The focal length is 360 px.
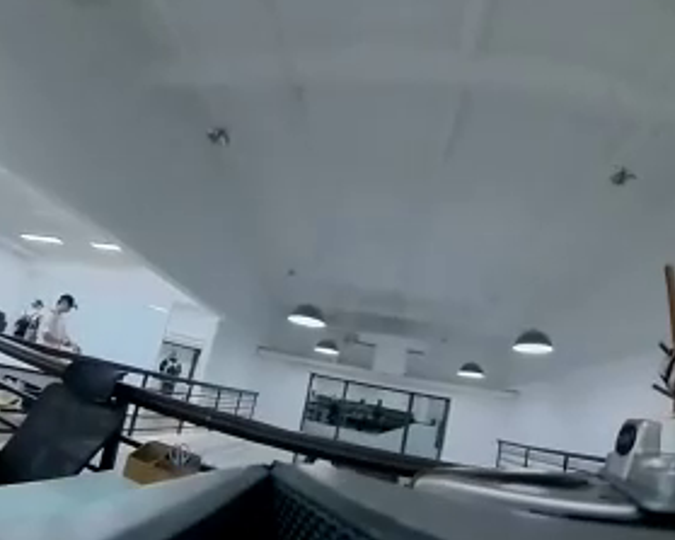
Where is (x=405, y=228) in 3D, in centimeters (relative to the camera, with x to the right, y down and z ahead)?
(94.0, -57.0, 510.6)

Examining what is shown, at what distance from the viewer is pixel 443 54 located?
8.747ft

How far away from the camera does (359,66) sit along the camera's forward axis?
2882 millimetres

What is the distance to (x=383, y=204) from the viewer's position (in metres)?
4.71

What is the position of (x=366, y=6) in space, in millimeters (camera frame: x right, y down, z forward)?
(268, -1890, 2359)

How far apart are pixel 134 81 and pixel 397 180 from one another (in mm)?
2974

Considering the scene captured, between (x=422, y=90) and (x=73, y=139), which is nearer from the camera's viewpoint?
(x=73, y=139)

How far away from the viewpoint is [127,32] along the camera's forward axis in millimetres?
2525

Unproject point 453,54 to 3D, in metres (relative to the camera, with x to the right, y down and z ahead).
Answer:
(0.941, -1.659, 2.644)

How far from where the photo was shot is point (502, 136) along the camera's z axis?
334.8 cm

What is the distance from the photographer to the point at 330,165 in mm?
4186

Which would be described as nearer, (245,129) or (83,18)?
(83,18)

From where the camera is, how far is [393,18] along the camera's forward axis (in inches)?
95.48

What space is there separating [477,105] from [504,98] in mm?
235

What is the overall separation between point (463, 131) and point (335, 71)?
132.7 centimetres

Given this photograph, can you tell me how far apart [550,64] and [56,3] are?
147.16 inches

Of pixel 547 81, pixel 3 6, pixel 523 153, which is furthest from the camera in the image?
pixel 523 153

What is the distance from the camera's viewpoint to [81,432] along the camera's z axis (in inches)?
44.24

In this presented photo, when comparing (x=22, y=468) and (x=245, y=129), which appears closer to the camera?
(x=22, y=468)

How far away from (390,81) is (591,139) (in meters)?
1.95

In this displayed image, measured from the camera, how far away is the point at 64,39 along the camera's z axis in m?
2.05

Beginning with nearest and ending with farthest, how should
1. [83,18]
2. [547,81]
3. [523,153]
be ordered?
[83,18]
[547,81]
[523,153]

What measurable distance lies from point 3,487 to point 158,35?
3346 millimetres
